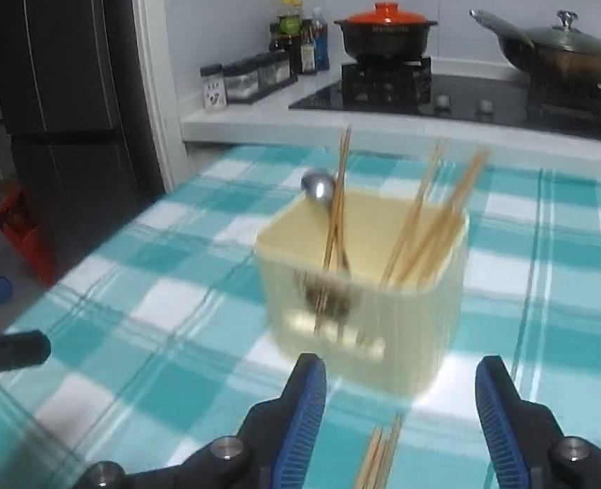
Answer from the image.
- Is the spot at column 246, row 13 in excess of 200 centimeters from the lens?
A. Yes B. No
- B.
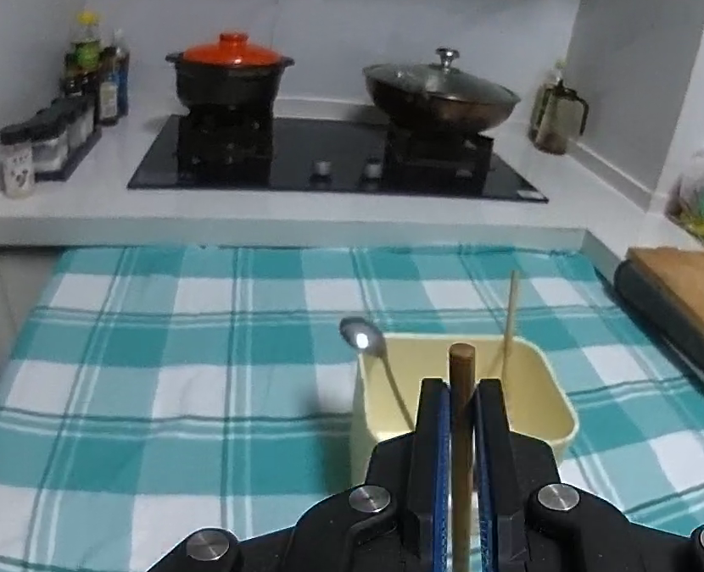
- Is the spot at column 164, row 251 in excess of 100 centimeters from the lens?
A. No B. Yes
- A.
